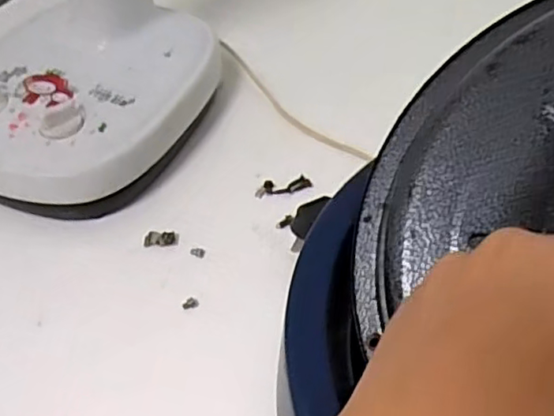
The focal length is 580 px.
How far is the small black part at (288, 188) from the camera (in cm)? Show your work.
Edge pixels: (255, 192), (312, 184)
Real size ≈ 4.1 cm
Size in pixels = √((312 - 255)² + (192 - 184)²) = 58 px
Depth = focal length · real size / size in pixels = 580 · 4.1 / 58 = 41.0 cm
